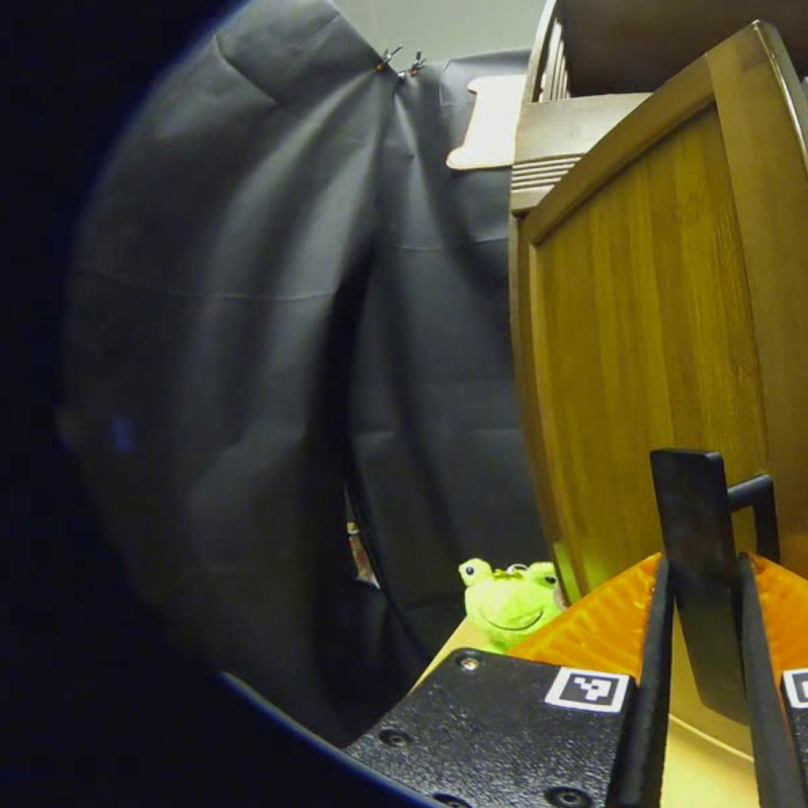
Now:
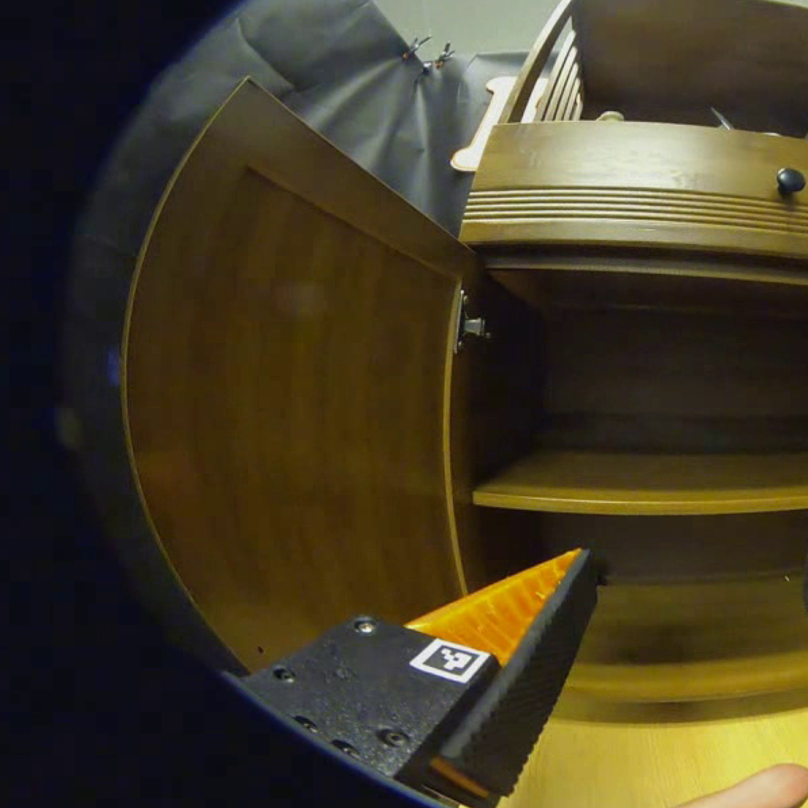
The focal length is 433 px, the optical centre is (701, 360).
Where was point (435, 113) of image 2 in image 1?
[419, 119]
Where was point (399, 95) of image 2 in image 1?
[380, 105]
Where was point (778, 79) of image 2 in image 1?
hidden
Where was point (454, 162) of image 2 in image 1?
[450, 162]
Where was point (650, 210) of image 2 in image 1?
hidden
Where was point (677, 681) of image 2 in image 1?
hidden
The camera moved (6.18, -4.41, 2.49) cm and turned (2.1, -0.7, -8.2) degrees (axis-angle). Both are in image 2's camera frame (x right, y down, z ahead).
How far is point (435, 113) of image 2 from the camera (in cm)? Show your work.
Same point in image 1: (419, 119)
Lens distortion: too large to triangulate
Depth by eye ≈ 64.1 cm
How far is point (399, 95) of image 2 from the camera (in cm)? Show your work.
Same point in image 1: (380, 105)
Lens distortion: too large to triangulate
Depth by eye ≈ 56.2 cm
